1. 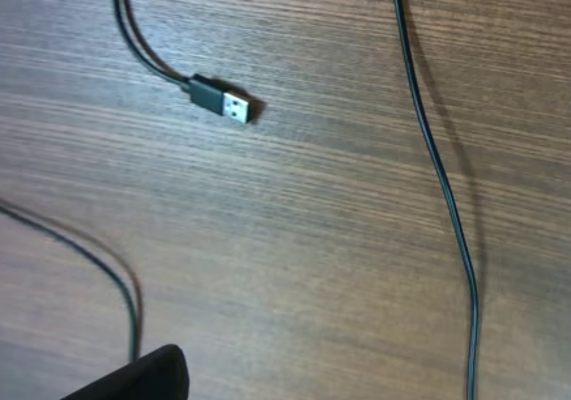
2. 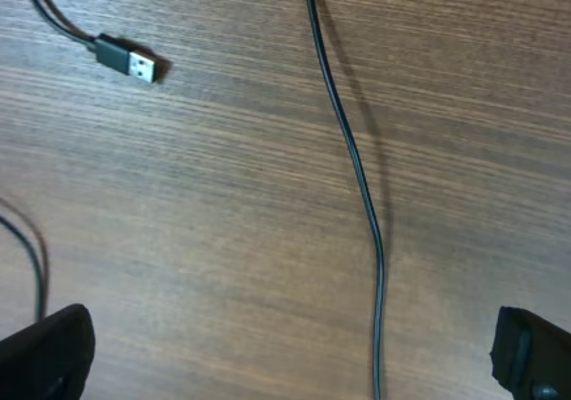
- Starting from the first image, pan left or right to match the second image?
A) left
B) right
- B) right
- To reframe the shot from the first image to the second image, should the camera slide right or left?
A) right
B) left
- A) right
